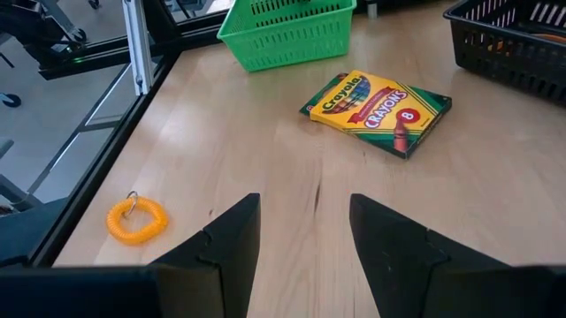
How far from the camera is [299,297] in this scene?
17.6 cm

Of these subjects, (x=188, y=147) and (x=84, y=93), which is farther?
(x=84, y=93)

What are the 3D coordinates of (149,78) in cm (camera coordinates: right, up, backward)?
(-18.8, 11.2, -40.4)

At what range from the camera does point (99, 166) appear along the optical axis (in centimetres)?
31.6

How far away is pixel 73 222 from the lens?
278mm

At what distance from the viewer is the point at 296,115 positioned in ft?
0.94

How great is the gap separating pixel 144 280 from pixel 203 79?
14.93 inches

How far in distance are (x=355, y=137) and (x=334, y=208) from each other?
7.1 centimetres

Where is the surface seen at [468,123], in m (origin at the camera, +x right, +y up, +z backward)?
(0.147, 0.027, -0.225)

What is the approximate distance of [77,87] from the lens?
2585mm

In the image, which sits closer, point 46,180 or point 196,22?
point 196,22

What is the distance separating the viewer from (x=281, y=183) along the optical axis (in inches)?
9.29

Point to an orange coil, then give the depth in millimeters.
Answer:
(137, 217), 252 millimeters

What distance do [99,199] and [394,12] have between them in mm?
403

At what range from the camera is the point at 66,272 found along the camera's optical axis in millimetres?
34

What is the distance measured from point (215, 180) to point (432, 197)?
0.17 meters

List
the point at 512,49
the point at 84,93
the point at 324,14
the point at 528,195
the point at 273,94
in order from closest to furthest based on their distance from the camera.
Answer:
the point at 528,195
the point at 512,49
the point at 324,14
the point at 273,94
the point at 84,93

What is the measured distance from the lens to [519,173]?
189mm
